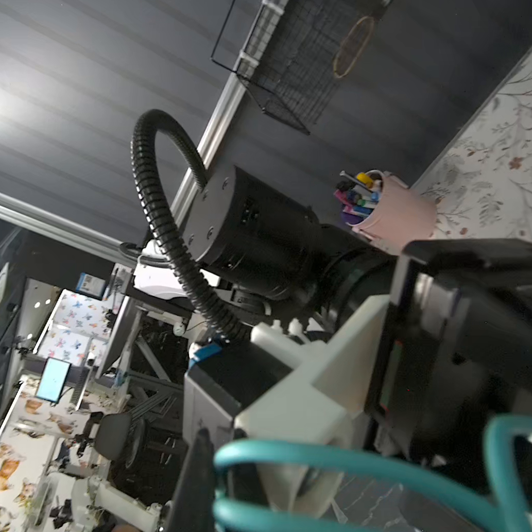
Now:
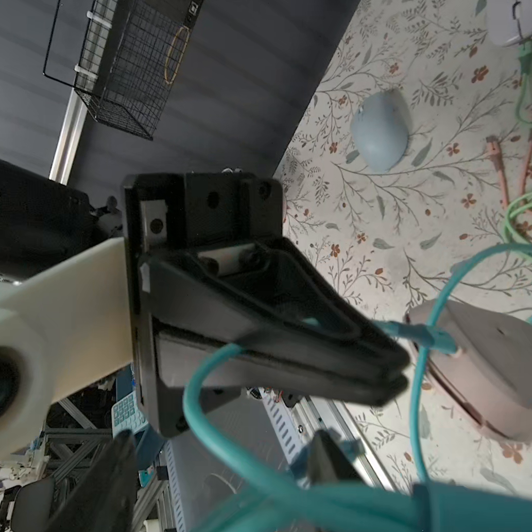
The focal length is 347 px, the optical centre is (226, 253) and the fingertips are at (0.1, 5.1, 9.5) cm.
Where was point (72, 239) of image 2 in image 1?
[297, 255]
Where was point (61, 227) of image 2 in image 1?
[293, 244]
